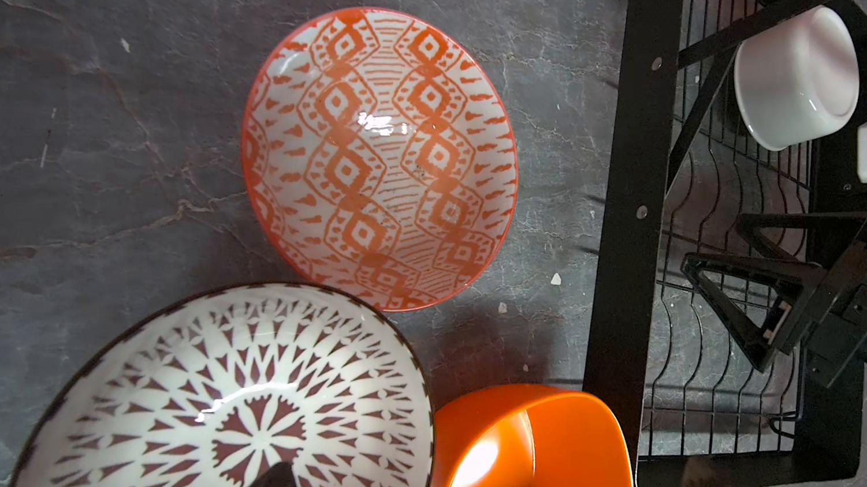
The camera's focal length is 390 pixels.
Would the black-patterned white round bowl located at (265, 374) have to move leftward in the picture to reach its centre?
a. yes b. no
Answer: b
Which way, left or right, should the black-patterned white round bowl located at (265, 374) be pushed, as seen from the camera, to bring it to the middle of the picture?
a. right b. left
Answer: a
